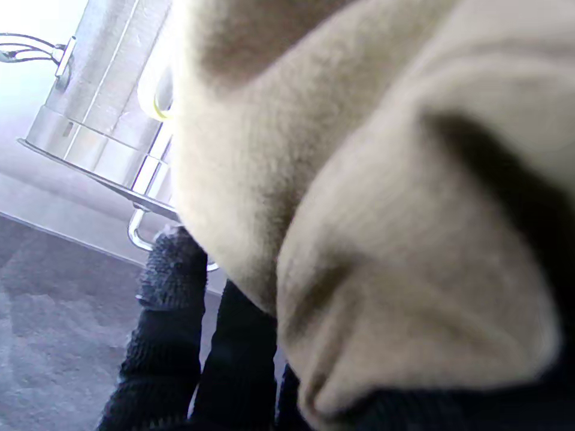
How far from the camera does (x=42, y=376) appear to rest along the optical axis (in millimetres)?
291

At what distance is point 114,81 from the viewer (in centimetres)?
28.5

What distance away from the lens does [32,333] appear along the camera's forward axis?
0.943ft

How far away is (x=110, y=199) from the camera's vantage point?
0.29 m

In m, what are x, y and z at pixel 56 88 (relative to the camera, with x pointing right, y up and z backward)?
(-0.191, 0.106, -0.278)

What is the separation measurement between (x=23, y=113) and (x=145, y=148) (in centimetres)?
9.6

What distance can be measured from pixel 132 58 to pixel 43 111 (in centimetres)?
8.5

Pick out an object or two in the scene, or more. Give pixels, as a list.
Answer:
- tan pillowcase (403, 210)

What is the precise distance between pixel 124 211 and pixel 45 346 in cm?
13.5

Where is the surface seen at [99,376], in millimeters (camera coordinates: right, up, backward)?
(-171, -147, -301)

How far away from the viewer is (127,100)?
0.950 feet

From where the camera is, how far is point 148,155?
29.9 centimetres

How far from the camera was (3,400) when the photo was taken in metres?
0.29

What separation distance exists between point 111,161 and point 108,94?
0.06 metres

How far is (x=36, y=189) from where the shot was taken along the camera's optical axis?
28.1 centimetres
